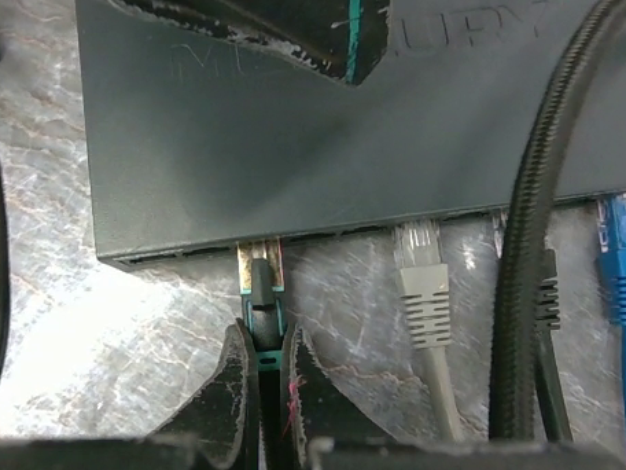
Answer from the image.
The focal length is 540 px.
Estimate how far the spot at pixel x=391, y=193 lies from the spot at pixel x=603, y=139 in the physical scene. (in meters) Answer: About 0.059 m.
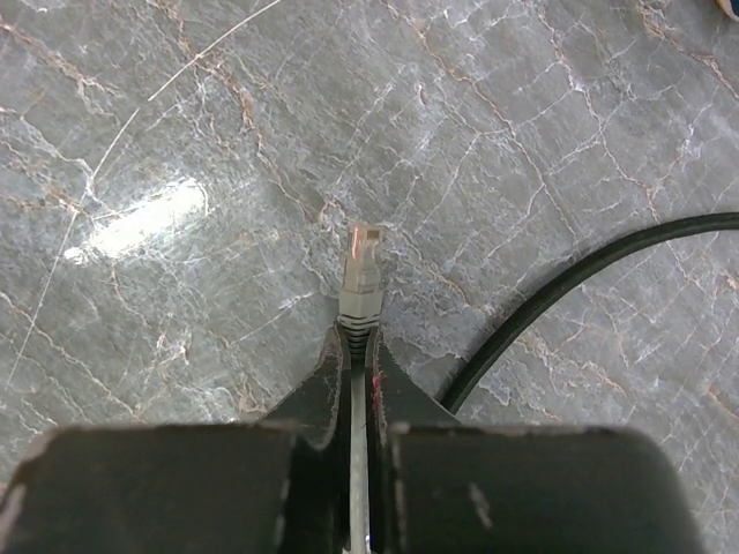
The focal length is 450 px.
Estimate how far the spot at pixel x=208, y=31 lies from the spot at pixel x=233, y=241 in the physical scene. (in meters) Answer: About 0.067 m.
